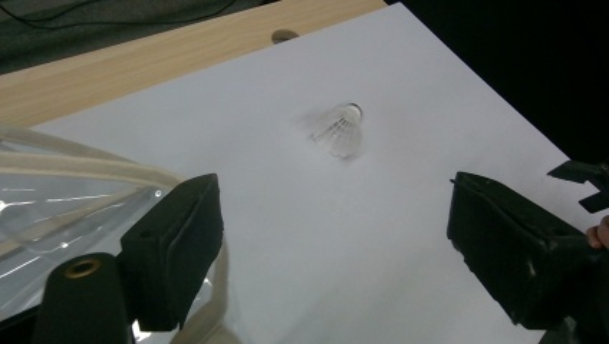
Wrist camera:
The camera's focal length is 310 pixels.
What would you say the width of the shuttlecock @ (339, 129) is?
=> about 7.5 cm
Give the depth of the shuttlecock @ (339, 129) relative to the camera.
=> about 41.4 cm
